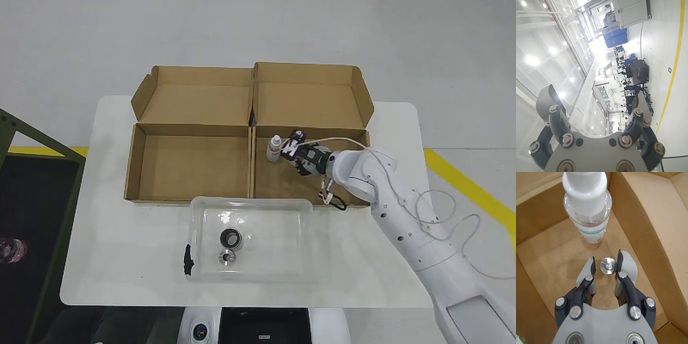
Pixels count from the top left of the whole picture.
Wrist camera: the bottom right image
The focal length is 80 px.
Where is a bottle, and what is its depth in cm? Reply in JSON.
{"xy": [587, 210], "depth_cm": 5.5}
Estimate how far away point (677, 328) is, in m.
0.15
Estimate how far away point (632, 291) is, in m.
0.07
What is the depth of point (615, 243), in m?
0.16
